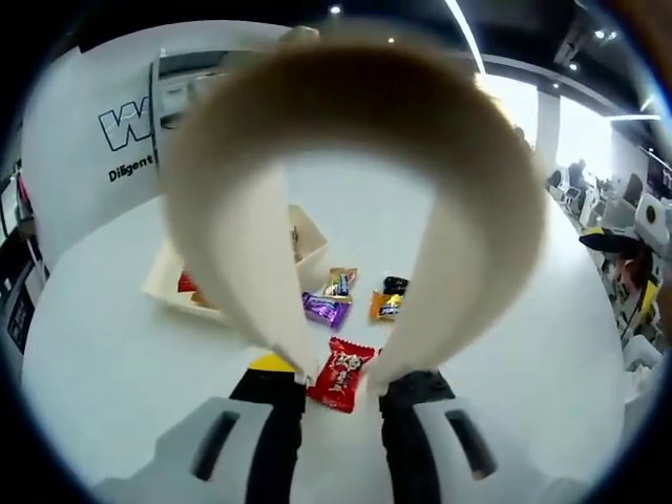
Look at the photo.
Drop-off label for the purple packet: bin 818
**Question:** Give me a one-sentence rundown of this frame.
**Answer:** A fisheye wrist view shows a gripper over a red wrapped packet on a white table, with more small wrapped packets, an open pale box and an office behind.

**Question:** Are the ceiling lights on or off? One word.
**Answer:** On

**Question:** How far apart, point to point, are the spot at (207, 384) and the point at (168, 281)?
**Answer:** ~123 mm

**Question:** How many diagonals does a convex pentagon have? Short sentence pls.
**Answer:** A convex pentagon has five diagonals.

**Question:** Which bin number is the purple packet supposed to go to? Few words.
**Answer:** Bin 818

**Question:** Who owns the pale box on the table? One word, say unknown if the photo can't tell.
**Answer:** Unknown

